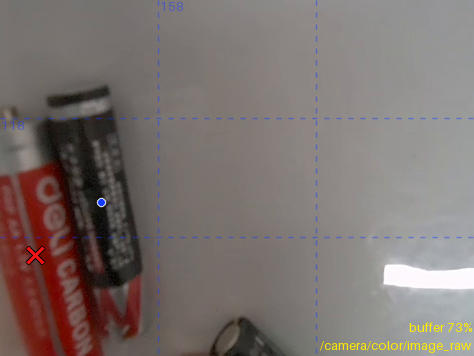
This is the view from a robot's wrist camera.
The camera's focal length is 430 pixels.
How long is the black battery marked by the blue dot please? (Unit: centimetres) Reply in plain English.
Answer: Taking its longest dimension, the black battery marked by the blue dot measures about 4.1 centimeters.
